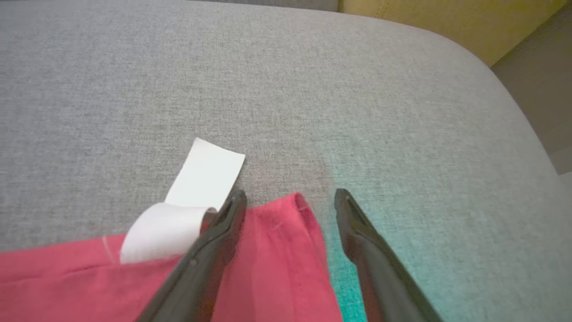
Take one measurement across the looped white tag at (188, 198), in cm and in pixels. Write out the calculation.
Physical size ~ 5.9 cm
Edge pixels: (143, 261), (225, 149)
Size in the image = sqrt((225 - 143)**2 + (261 - 149)**2) = 139 px
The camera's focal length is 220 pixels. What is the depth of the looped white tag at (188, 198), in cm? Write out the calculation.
Depth = focal length * physical size / size in the image = 220 * 5.9 / 139 = 9.3 cm
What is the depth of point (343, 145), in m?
0.125
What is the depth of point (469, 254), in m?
0.113
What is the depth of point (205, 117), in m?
0.117
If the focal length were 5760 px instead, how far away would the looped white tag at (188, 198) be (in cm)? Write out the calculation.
Depth = focal length * physical size / size in the image = 5760 * 5.9 / 139 = 244.5 cm
